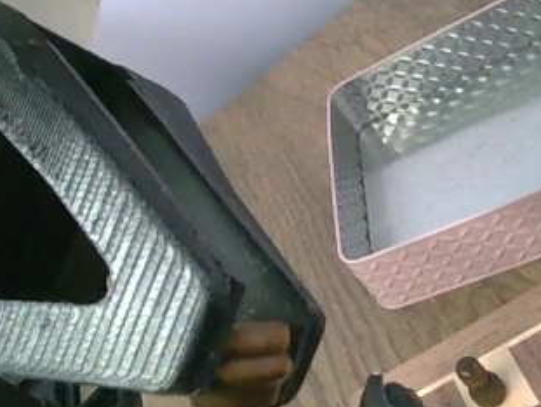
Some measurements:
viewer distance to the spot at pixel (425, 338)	386 millimeters
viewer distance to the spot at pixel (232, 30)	721 millimeters
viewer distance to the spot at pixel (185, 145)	117 millimeters
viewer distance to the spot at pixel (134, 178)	88 millimeters
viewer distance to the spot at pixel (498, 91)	474 millimeters
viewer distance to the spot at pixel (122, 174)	87 millimeters
